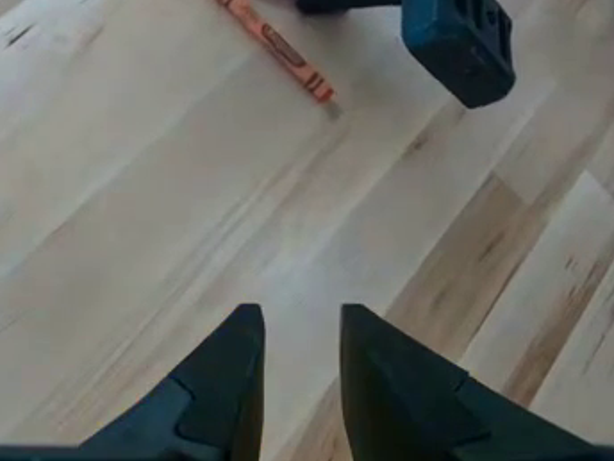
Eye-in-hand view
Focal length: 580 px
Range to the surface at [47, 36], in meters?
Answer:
It's 0.255m away.
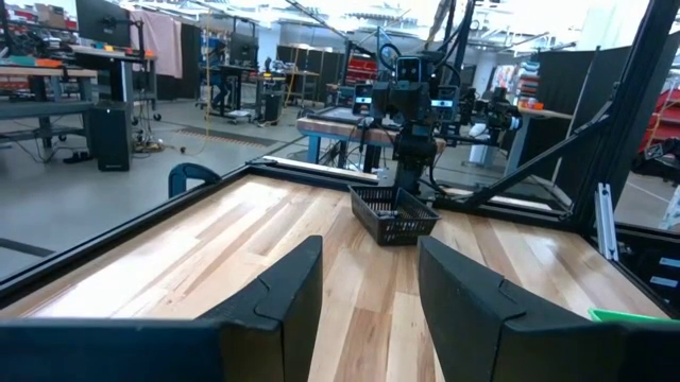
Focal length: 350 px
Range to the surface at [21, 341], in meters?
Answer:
It's 0.034m away.
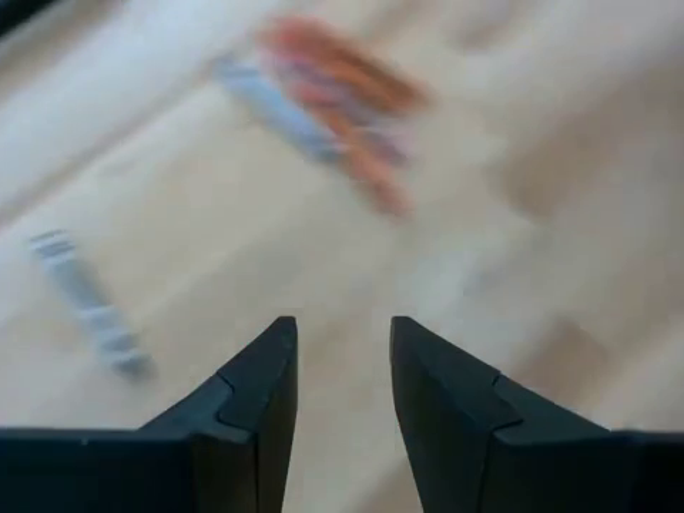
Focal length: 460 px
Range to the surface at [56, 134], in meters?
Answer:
It's 0.245m away.
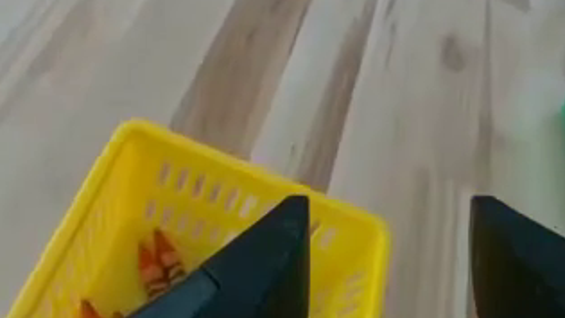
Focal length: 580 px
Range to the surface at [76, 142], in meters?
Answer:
It's 0.276m away.
